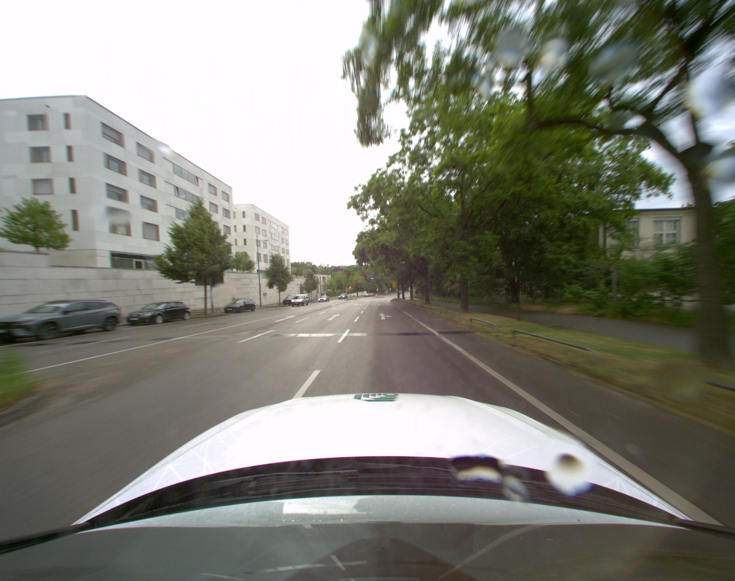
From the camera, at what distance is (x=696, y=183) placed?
4119mm

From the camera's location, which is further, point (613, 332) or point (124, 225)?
point (124, 225)

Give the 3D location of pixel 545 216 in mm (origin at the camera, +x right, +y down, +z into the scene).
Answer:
(9319, -3820, 14817)

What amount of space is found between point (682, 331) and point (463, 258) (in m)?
9.09

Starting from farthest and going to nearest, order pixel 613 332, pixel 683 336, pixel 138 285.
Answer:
pixel 138 285 → pixel 613 332 → pixel 683 336

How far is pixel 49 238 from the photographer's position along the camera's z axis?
1023 inches

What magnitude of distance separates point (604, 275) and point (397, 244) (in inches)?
406

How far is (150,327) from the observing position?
1687 centimetres

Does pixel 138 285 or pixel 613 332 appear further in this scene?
pixel 138 285

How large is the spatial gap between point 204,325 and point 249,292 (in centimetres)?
3126

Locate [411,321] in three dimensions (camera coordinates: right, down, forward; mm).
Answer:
(2118, 1759, 15139)

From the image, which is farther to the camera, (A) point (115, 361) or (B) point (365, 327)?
(B) point (365, 327)

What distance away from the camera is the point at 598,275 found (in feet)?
44.4

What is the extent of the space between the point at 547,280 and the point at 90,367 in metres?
19.1

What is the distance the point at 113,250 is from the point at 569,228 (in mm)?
39131

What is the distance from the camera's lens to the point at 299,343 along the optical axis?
874 centimetres

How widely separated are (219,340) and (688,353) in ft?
38.7

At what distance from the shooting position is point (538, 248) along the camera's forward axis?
1544 cm

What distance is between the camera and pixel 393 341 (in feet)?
29.4

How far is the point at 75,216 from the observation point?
2613cm

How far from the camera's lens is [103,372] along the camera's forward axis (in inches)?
226

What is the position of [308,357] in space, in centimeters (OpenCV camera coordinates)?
(-160, 168, 683)

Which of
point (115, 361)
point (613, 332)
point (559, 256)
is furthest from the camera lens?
point (559, 256)
